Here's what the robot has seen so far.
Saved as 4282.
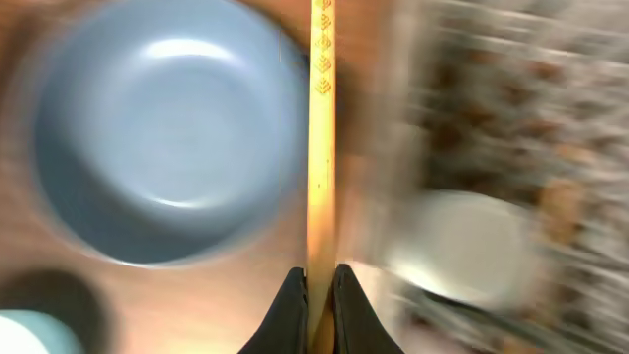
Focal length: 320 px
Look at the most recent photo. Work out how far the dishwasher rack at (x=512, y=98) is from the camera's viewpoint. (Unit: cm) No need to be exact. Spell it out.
Twenty-seven centimetres
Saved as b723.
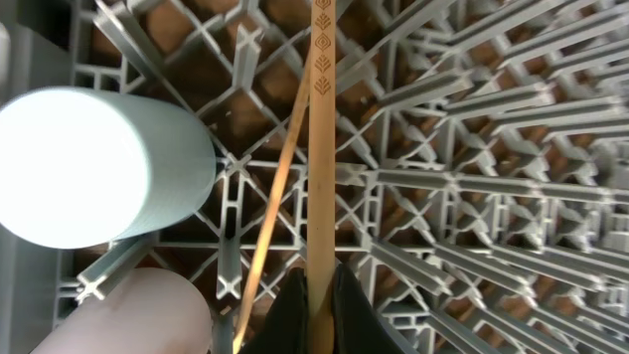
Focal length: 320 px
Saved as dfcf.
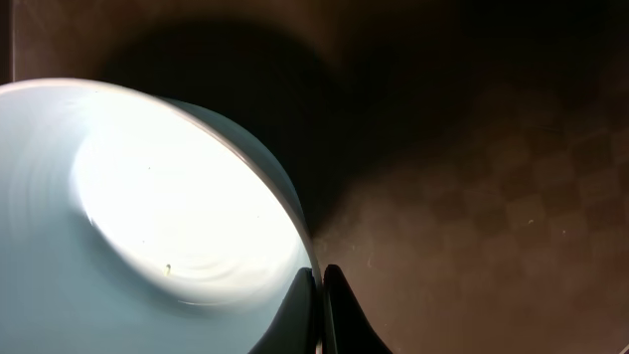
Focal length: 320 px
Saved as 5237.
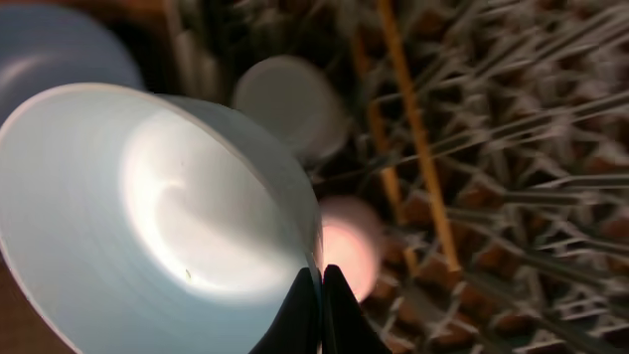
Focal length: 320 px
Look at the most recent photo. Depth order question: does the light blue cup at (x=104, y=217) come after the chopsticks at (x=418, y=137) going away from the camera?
No
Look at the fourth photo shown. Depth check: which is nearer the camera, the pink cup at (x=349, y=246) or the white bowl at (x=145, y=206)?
The white bowl
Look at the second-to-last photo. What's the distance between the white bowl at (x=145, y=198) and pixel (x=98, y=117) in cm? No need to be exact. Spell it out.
Three centimetres
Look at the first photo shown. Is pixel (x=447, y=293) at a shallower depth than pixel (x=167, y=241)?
Yes
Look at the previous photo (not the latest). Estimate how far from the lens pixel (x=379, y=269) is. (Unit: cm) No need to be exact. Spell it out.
Thirteen centimetres
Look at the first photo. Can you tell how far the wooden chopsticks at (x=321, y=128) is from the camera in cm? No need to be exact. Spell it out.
Nine centimetres
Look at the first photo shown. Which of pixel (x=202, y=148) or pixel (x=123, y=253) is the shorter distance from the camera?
Pixel (x=123, y=253)
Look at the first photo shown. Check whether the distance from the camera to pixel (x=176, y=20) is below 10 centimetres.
No
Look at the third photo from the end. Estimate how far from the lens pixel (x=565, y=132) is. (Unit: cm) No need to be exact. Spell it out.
Twenty-seven centimetres
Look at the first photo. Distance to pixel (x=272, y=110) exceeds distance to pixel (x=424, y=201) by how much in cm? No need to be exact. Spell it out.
Nine centimetres
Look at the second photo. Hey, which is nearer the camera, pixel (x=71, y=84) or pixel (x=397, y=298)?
Pixel (x=71, y=84)
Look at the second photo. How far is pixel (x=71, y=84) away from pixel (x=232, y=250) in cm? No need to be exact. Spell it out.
Thirteen centimetres
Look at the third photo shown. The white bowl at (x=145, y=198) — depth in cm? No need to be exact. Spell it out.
Thirteen centimetres
